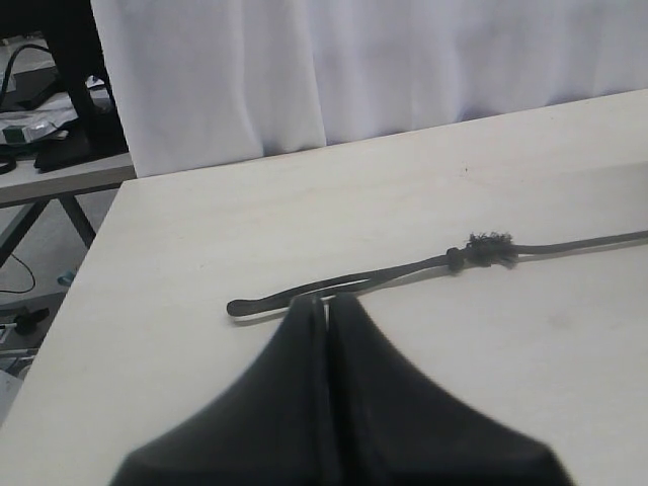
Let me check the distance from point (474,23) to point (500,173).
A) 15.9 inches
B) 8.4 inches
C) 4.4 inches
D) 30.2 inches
B
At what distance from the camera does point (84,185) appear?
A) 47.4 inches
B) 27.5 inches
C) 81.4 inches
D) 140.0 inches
B
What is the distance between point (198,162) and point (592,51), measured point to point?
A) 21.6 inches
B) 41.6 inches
A
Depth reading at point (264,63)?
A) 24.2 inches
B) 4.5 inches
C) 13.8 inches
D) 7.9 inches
A
